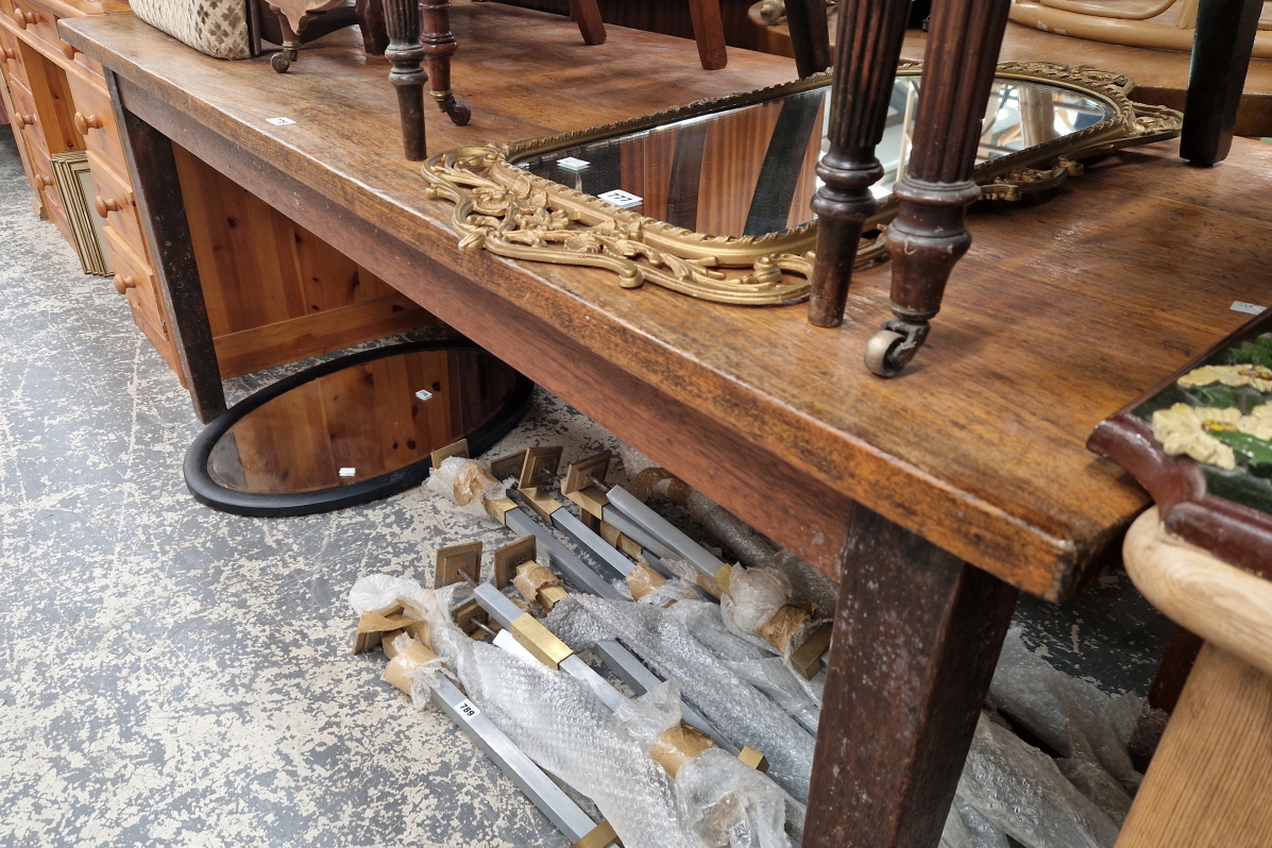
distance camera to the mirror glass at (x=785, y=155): 1.38 meters
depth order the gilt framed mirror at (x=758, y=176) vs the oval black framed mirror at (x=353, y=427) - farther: the oval black framed mirror
